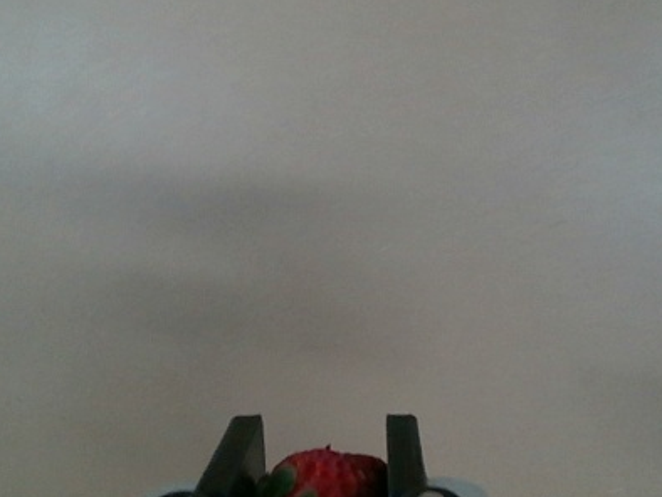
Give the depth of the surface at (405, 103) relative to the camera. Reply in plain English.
That's 380 mm.

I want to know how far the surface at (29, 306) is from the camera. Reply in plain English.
About 443 mm.

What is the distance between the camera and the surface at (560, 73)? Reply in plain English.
Roughly 361 mm.

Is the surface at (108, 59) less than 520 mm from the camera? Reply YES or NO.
YES

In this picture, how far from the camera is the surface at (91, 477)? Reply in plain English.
The surface at (91, 477) sits about 446 mm away.

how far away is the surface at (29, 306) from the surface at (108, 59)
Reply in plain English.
About 171 mm.

